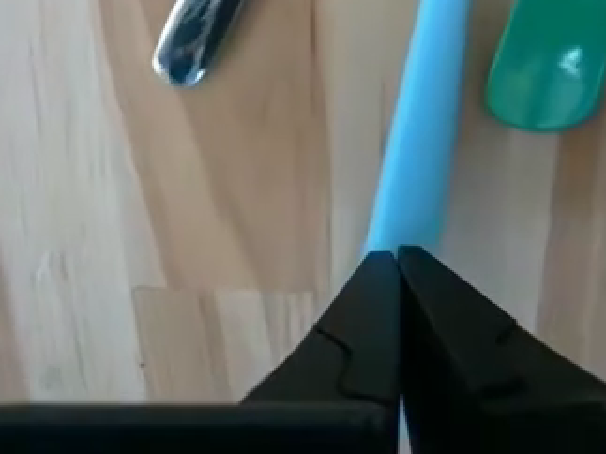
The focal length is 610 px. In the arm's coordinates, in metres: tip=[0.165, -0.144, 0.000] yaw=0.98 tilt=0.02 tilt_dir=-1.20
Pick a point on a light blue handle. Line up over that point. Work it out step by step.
Light blue handle: pixel (415, 171)
Spot straight below the gripper: (386, 234)
Offset right in the picture ≈ 0.004 m
Offset up in the picture ≈ 0.017 m
Picture right, in the arm's axes = (cos(yaw), sin(yaw)) = (cos(0.98), sin(0.98)) = (0.557, 0.830)
Picture up, in the arm's axes = (-sin(yaw), cos(yaw)) = (-0.830, 0.557)
Move = offset right · picture right + offset up · picture up = 0.004 · (0.557, 0.830) + 0.017 · (-0.830, 0.557) = (-0.012, 0.013) m
Target = tip + move = (0.165, -0.144) + (-0.012, 0.013) = (0.153, -0.131) m
Distance to move = √((-0.012)² + 0.013²) = 0.018 m
Lined up to begin with (within 0.02 m)? 0.018 < 0.02, so yes
